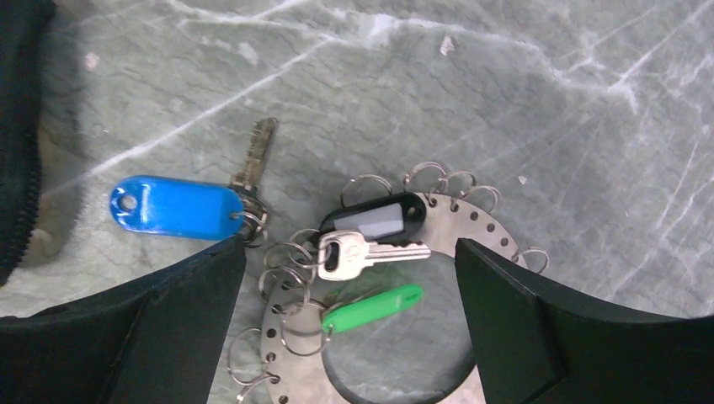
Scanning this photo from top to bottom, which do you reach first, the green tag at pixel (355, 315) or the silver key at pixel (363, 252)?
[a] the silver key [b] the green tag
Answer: [a]
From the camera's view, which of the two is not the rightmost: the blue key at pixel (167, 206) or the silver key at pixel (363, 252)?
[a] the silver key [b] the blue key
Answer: [b]
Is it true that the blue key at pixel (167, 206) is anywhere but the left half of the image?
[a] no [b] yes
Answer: [a]
